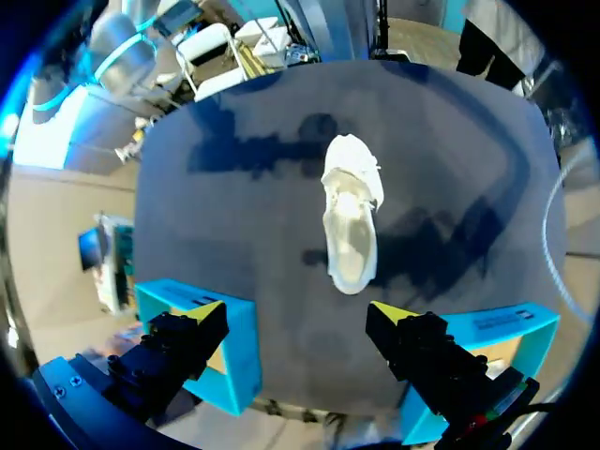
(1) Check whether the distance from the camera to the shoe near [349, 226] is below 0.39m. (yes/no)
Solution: Yes
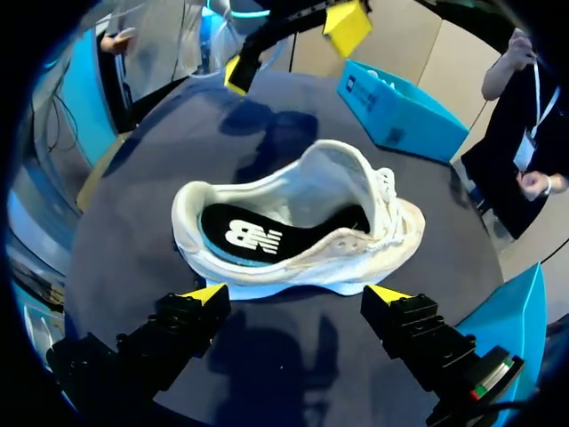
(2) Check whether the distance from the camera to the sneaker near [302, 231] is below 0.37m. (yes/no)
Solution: Yes
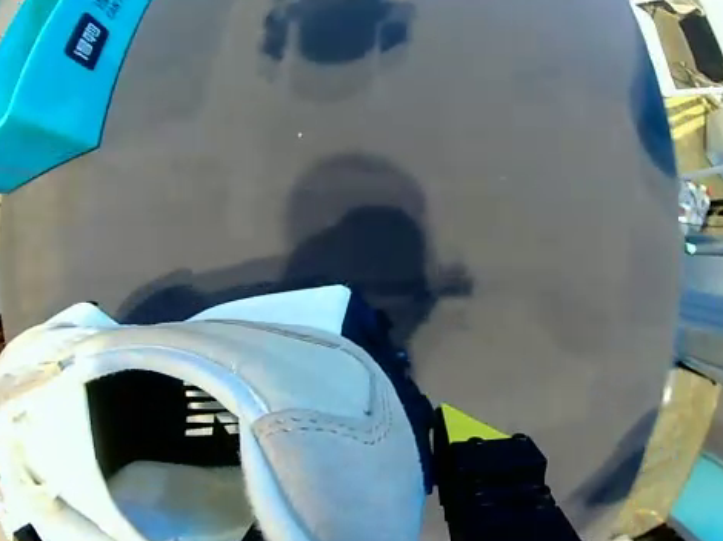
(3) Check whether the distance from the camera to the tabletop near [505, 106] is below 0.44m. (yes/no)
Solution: Yes
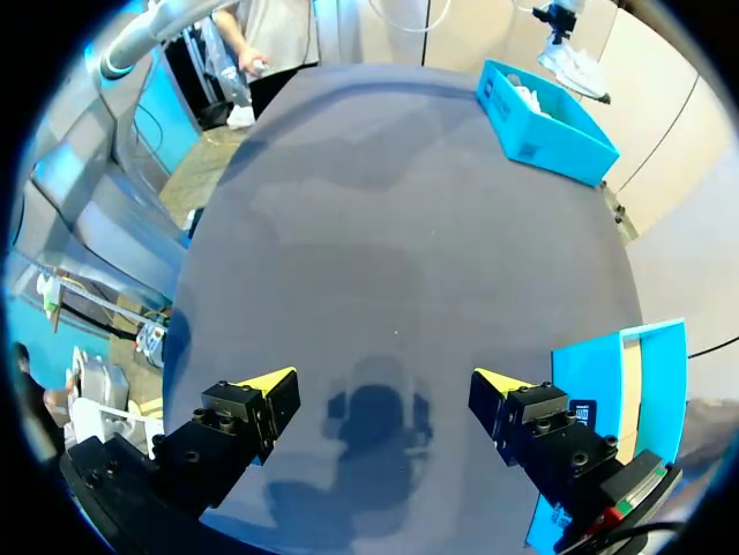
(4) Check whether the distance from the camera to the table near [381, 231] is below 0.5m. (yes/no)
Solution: Yes
